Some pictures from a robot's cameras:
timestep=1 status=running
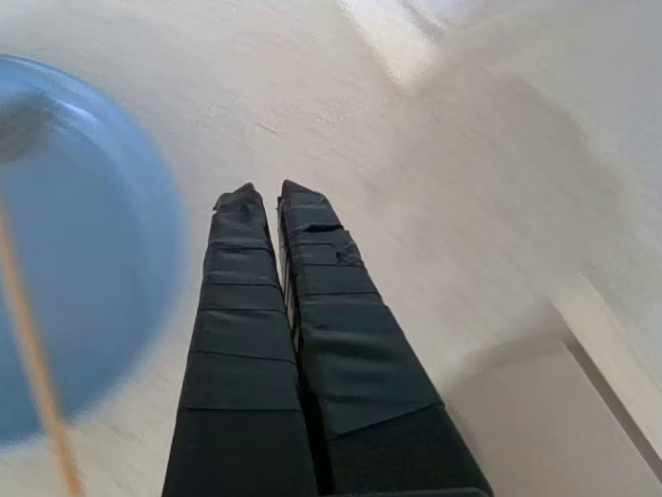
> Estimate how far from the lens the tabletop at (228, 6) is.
approximately 0.423 m
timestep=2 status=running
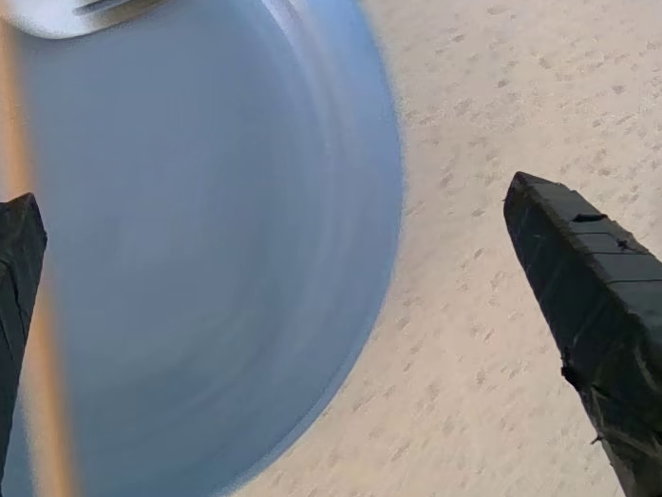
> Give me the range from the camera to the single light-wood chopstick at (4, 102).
approximately 0.171 m
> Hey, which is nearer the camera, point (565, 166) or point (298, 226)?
point (298, 226)
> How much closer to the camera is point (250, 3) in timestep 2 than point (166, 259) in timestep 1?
0.133 m
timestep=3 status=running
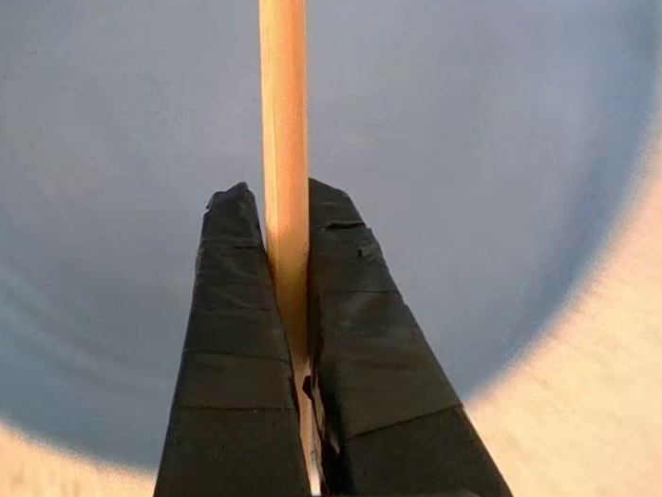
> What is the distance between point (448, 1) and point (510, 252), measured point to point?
approximately 0.074 m
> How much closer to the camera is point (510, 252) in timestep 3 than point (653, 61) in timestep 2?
0.086 m
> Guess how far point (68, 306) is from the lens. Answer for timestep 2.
approximately 0.178 m
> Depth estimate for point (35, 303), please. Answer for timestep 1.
approximately 0.296 m
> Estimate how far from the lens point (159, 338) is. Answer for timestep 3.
approximately 0.161 m
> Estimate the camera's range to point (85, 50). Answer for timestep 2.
approximately 0.182 m
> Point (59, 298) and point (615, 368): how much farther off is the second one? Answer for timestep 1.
approximately 0.147 m
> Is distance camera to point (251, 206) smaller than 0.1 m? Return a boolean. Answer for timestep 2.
false
